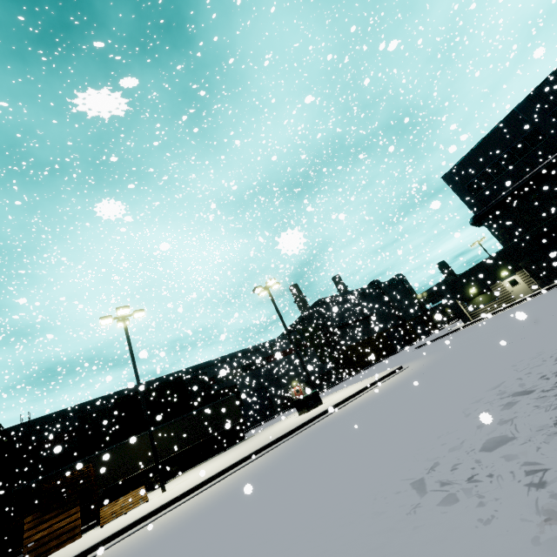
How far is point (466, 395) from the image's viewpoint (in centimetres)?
612

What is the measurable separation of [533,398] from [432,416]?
78.9 inches

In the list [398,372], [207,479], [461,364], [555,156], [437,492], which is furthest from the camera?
[555,156]

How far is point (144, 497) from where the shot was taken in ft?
43.4

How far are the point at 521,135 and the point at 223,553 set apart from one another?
36.2m

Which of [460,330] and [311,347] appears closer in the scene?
[460,330]

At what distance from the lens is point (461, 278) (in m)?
31.7

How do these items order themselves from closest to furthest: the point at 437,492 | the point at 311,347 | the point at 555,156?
the point at 437,492
the point at 555,156
the point at 311,347

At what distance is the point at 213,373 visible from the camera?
41.2 m

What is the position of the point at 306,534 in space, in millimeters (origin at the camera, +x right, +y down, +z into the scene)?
(366, 3313, 3600)

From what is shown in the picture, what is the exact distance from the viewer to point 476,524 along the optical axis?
238cm

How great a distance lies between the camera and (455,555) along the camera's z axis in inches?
85.6

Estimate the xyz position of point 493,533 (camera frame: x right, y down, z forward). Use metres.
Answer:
(1.70, 2.01, 2.20)

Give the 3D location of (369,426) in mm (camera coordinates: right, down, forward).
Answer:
(2545, 4128, 7793)

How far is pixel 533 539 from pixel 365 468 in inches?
126

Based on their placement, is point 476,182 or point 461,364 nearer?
point 461,364

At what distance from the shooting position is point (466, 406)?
5473mm

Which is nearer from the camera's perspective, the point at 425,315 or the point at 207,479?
the point at 207,479

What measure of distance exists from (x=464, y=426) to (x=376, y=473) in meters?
1.62

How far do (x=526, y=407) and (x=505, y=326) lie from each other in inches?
525

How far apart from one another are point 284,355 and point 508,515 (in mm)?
46688

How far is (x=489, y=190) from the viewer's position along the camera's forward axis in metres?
28.3

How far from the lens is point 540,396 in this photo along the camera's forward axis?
167 inches
